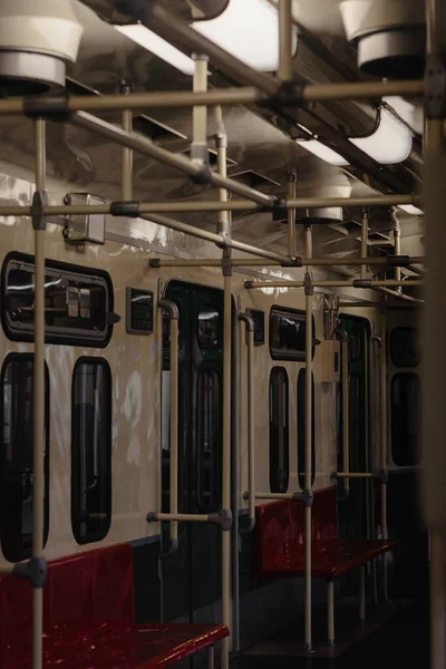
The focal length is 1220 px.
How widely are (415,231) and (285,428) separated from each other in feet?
6.38

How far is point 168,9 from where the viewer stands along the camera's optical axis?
395 centimetres

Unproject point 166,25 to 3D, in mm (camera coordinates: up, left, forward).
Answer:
(818, 149, 3230)

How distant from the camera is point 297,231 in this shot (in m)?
9.31

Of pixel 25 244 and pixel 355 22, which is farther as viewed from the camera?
pixel 25 244

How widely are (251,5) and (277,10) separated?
0.43 ft

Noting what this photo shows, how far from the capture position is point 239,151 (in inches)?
255

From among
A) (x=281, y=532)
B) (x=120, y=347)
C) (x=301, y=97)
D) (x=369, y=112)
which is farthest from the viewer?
(x=281, y=532)

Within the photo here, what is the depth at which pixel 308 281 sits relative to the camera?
7805 mm

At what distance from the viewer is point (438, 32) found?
2.86 meters

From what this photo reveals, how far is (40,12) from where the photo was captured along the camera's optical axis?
13.0ft

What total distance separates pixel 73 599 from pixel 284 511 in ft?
11.4

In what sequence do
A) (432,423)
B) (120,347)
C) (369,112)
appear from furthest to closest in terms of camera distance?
(120,347) > (369,112) > (432,423)

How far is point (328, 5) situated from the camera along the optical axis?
418cm

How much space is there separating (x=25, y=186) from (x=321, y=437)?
5301 mm

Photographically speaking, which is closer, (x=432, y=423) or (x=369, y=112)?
(x=432, y=423)

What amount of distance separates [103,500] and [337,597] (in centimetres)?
486

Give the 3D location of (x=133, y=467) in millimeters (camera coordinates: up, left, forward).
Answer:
(-721, 486, 6613)

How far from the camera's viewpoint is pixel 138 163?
6402 mm

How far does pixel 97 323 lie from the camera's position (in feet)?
20.5

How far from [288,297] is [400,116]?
393cm

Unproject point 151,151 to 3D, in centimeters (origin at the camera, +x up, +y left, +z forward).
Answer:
(62, 24, 413)
